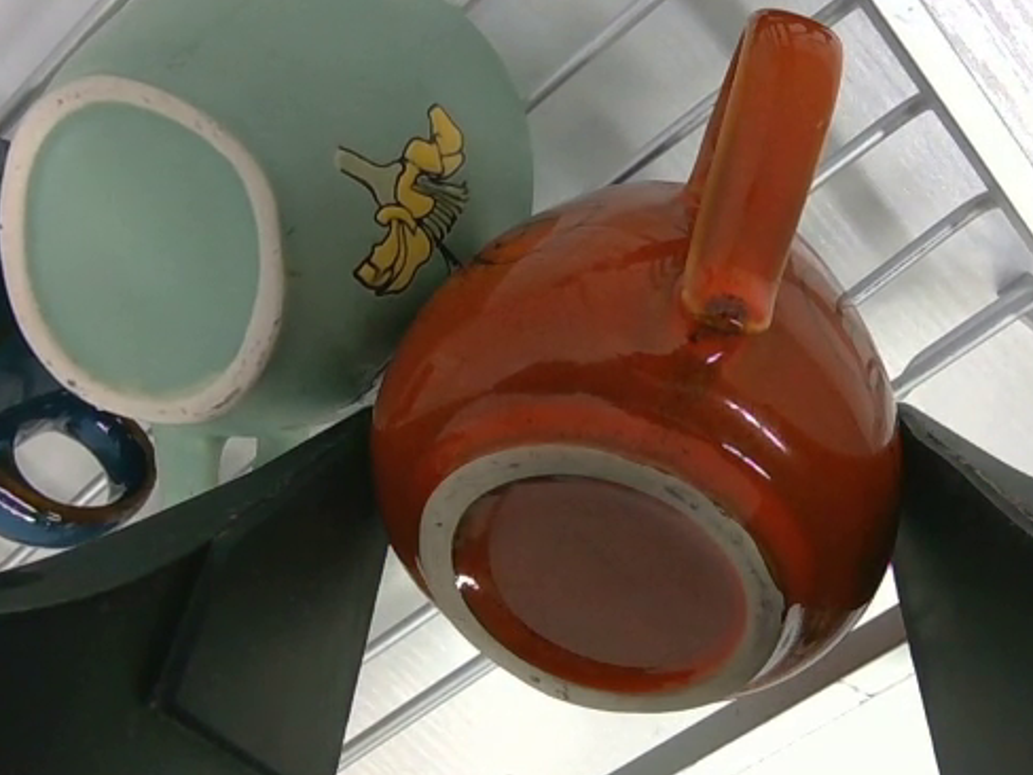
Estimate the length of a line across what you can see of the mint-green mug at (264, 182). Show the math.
Real span: about 8.8 cm
Endpoints: (55, 373), (455, 10)
Span in the image = sqrt((455 - 55)^2 + (373 - 10)^2) = 540 px
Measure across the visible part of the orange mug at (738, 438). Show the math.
Real span: about 6.9 cm
Endpoints: (544, 214), (871, 592)
Span in the image = sqrt((871 - 544)^2 + (592 - 214)^2) = 500 px
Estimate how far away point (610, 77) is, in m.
0.203
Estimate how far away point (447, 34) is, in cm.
14.5
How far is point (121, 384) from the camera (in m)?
0.120
